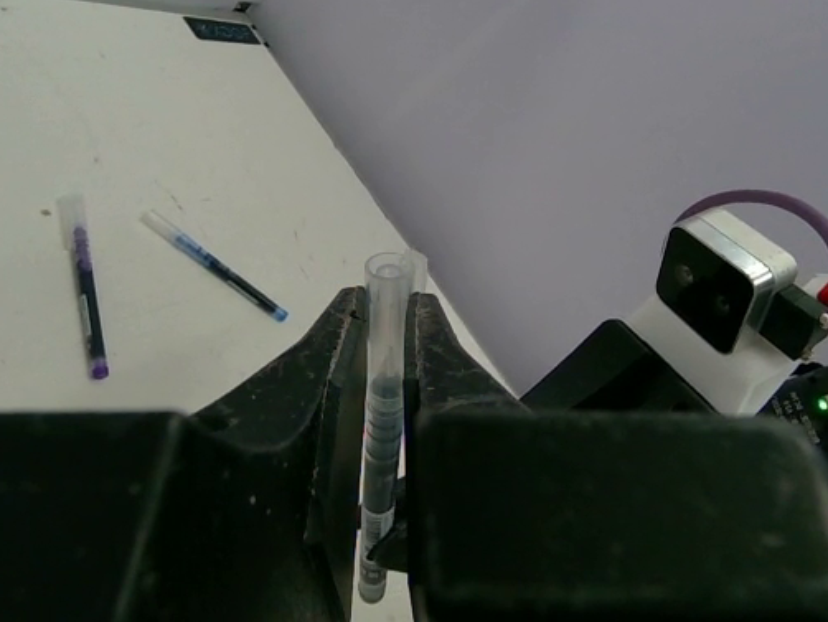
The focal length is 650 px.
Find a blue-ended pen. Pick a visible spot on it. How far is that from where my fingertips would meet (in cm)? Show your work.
Where the fingertips would meet: pixel (389, 306), depth ~ 14.9 cm
Blue-ended pen: pixel (152, 218), depth ~ 51.6 cm
Forward = object depth - fingertip depth = 51.6 - 14.9 = 36.7 cm
Right of the fingertips ~ -20.3 cm
Down from the fingertips ~ -2.9 cm
Total distance = sqrt(forward**2 + right**2 + down**2) = sqrt(36.7**2 + (-20.3)**2 + (-2.9)**2) = 42.0 cm
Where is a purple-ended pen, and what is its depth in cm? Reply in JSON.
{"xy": [71, 207], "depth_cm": 46.8}
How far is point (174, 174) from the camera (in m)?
0.56
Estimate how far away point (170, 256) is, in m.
0.51
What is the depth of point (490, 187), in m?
0.78
